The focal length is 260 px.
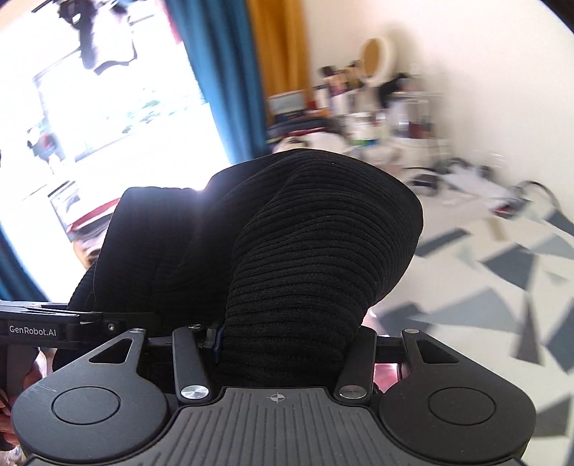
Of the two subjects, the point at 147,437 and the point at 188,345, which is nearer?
the point at 147,437

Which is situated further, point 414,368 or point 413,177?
point 413,177

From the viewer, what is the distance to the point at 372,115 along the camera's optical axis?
84.9cm

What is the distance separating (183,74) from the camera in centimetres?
190.5

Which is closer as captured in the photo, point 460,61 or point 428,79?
point 460,61

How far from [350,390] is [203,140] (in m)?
2.478

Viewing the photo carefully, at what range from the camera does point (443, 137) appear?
0.735 metres

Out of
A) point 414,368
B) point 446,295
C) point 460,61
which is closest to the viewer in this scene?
point 414,368

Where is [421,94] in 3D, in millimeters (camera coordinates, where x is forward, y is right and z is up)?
(674, 483, 503)

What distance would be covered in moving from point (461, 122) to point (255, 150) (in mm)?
888

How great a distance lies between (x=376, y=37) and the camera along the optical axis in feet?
2.389

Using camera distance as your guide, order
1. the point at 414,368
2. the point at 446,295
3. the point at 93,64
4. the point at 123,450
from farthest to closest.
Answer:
the point at 93,64 > the point at 446,295 > the point at 414,368 > the point at 123,450

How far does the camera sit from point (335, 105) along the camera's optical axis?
3.310ft

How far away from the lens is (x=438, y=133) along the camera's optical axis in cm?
74.1

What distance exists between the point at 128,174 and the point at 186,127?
679 millimetres

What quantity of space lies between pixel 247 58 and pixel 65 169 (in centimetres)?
197.7

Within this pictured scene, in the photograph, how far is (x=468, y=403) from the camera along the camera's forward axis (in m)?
0.043

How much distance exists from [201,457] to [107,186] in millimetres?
2606

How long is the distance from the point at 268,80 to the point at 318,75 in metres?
0.244

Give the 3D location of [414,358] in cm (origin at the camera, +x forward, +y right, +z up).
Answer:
(6.7, 4.2, -3.3)

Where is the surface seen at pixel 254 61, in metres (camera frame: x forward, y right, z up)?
(1.036, -0.095, 0.881)

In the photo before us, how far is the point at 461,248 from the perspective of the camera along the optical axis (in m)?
0.418

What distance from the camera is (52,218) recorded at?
1545mm
